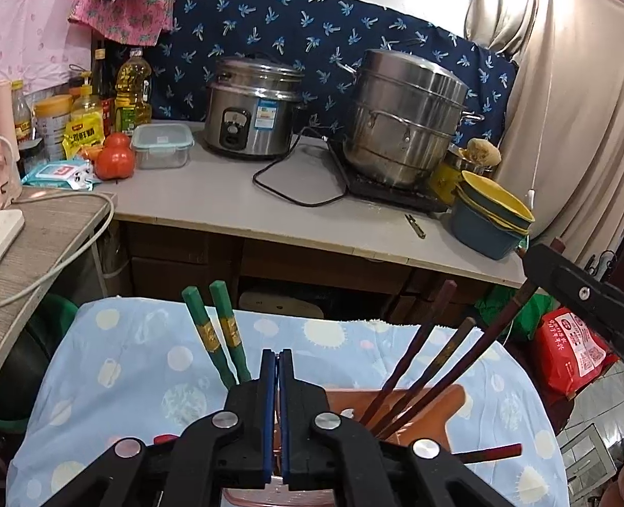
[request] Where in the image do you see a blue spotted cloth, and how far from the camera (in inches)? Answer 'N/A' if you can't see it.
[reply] [133, 389], 11 inches
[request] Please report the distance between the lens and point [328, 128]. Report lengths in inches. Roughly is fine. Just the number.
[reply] 42
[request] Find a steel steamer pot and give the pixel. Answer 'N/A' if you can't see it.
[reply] [405, 122]
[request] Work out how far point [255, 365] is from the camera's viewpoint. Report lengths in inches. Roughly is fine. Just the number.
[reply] 14
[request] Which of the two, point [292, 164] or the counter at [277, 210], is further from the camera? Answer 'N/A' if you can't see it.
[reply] point [292, 164]
